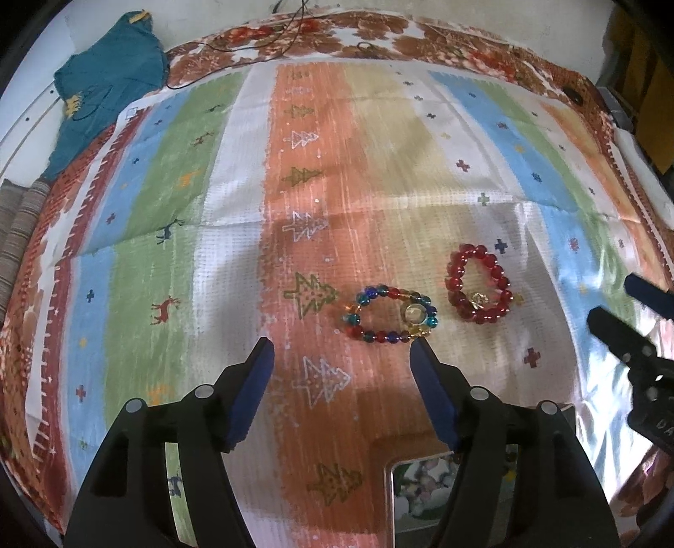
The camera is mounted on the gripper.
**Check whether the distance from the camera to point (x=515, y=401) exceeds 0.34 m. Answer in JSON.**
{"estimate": false}

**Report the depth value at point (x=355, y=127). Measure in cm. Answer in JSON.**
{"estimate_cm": 29.2}

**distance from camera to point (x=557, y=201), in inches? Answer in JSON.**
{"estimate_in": 10.3}

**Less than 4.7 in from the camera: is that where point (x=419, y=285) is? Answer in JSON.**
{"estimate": false}

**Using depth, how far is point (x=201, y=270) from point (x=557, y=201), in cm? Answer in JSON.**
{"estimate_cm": 45.0}

